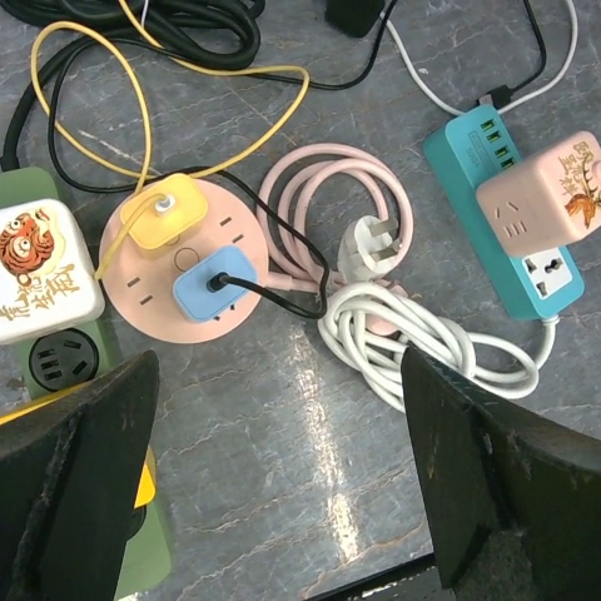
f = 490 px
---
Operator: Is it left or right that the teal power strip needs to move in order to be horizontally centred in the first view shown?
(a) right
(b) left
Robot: b
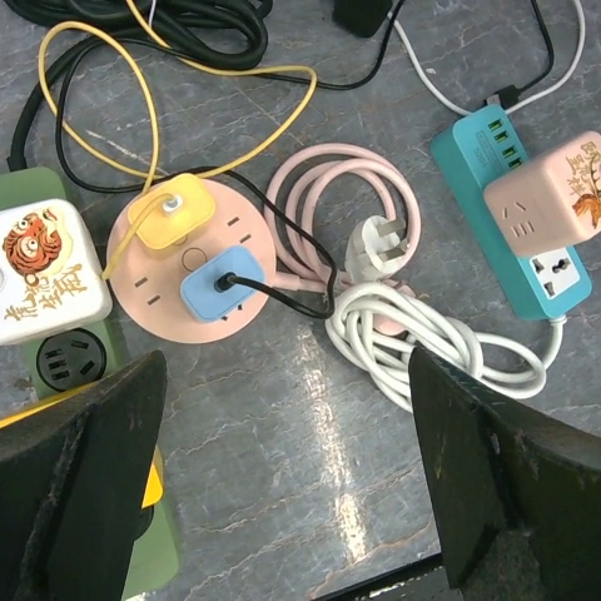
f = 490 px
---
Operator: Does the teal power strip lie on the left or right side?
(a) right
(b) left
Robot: a
